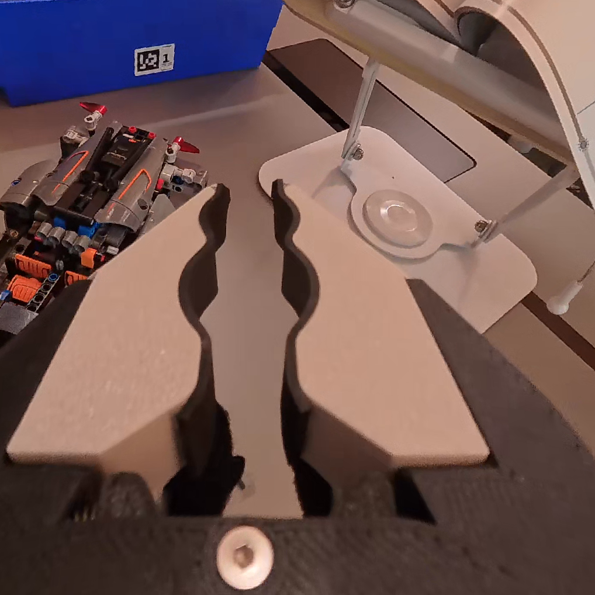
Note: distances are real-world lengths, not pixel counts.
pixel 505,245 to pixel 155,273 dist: 414 mm
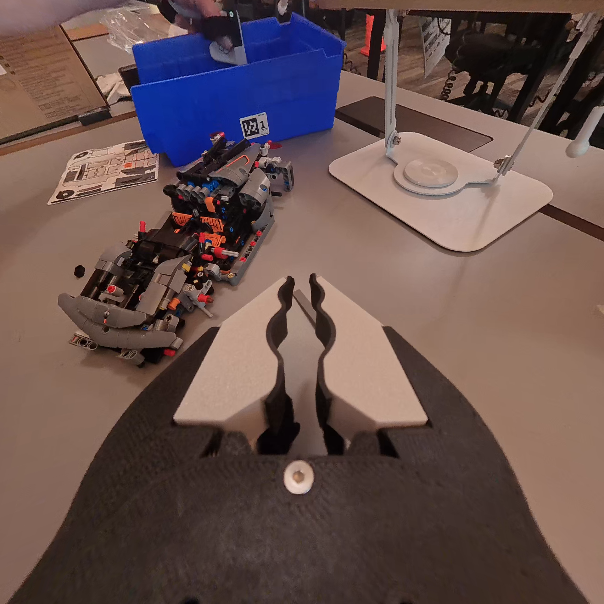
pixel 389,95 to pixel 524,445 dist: 350 mm
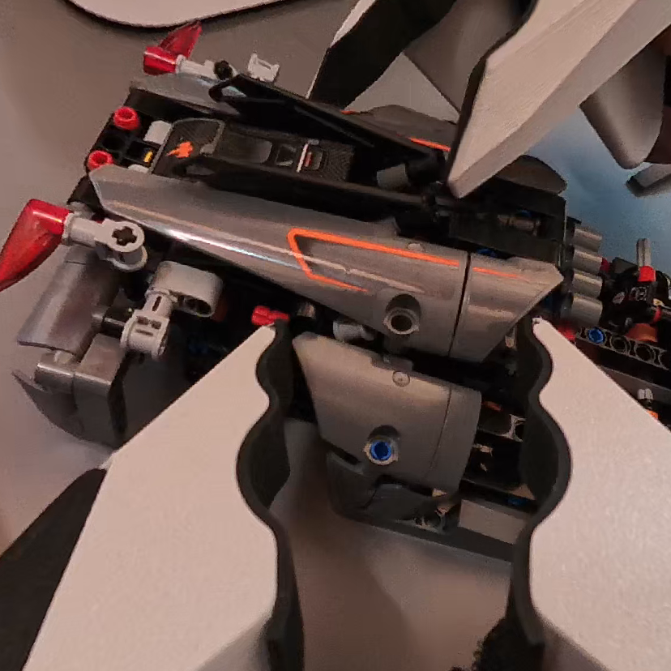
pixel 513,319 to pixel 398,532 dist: 72 mm
